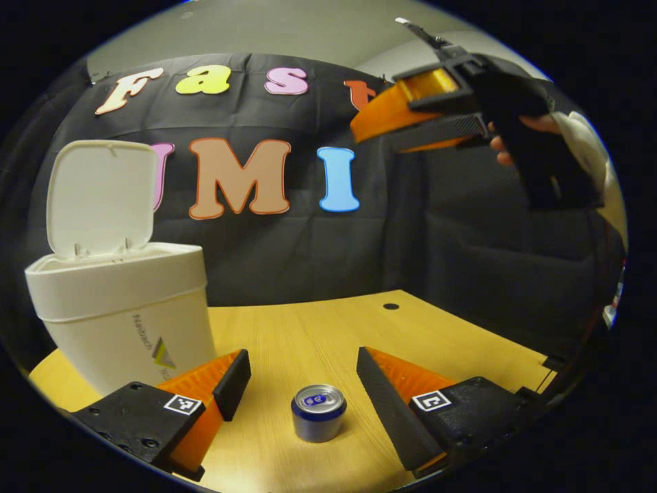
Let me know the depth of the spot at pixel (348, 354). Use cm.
40.2 cm

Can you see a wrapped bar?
No

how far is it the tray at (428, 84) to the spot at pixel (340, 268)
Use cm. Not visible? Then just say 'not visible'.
not visible

